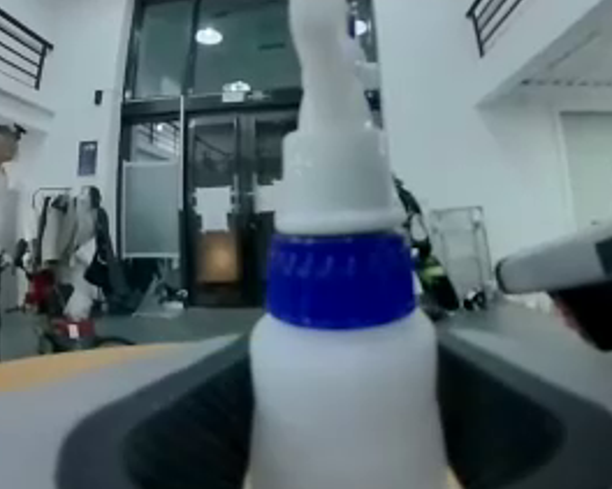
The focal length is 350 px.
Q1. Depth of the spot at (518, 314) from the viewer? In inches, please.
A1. Close to 107.7 in.

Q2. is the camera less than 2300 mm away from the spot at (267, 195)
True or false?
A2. false

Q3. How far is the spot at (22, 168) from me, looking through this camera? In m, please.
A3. Approximately 3.477 m.

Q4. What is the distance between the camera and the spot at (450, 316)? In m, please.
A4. Approximately 2.876 m.

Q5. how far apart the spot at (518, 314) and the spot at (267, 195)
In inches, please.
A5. Straight line: 101.1 in.

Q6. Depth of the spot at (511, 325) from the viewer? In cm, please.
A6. Somewhere near 248.3 cm.

